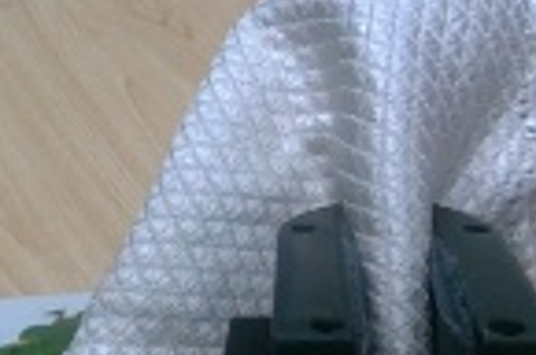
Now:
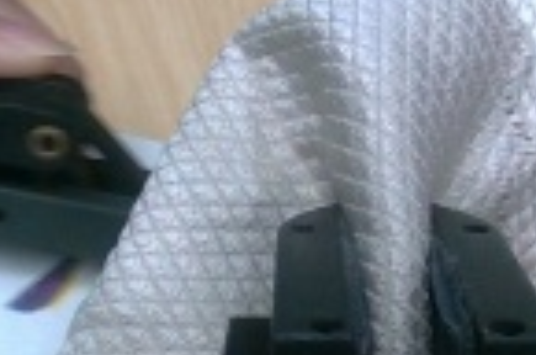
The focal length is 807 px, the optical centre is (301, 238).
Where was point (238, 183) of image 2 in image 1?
moved
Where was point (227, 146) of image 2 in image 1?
moved
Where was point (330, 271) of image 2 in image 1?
on the gripper
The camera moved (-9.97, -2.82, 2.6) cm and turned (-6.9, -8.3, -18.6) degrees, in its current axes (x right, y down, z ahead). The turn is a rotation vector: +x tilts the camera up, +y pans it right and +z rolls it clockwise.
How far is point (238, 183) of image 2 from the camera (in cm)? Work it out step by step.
Same point in image 1: it moved, so can't triangulate
Depth ~ 10.2 cm
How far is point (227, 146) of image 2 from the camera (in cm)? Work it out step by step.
Same point in image 1: it moved, so can't triangulate
Depth ~ 10.3 cm
